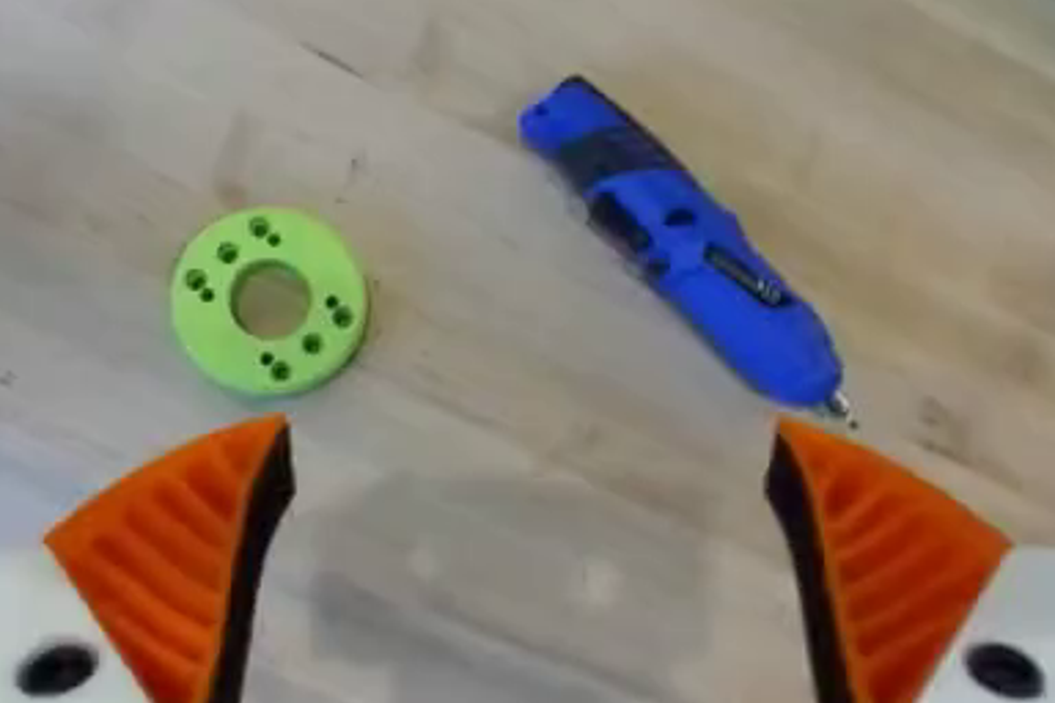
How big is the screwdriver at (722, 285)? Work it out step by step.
Physical size ≈ 24.2 cm
Edges: (544, 95), (855, 427)
Size in pixels = √((855 − 544)² + (427 − 95)²) = 455 px
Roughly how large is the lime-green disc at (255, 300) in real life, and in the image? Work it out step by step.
Physical size ≈ 9.1 cm
Edges: (171, 300), (366, 300)
Size in pixels = 366 − 171 = 195 px
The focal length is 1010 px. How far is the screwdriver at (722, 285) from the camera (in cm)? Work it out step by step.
Depth = focal length × physical size / size in pixels = 1010 × 24.2 / 455 = 53.7 cm
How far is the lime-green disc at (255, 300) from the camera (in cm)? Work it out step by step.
Depth = focal length × physical size / size in pixels = 1010 × 9.1 / 195 = 47.1 cm
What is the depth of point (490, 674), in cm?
50.0
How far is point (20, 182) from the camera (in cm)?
48.4
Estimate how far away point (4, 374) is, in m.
0.476
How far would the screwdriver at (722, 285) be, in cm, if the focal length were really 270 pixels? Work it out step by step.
Depth = focal length × physical size / size in pixels = 270 × 24.2 / 455 = 14.4 cm
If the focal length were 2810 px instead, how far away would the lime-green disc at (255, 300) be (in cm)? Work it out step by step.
Depth = focal length × physical size / size in pixels = 2810 × 9.1 / 195 = 131.1 cm
